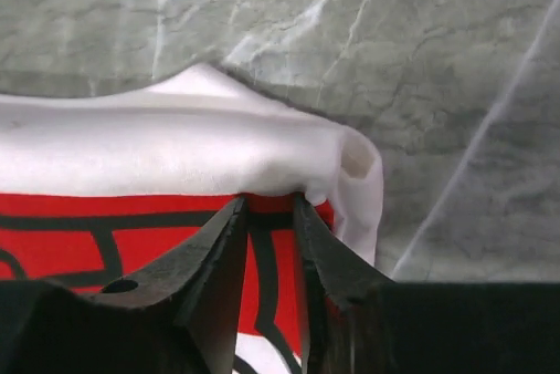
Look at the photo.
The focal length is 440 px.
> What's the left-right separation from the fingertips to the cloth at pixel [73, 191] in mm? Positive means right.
-71
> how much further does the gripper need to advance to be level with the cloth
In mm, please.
8
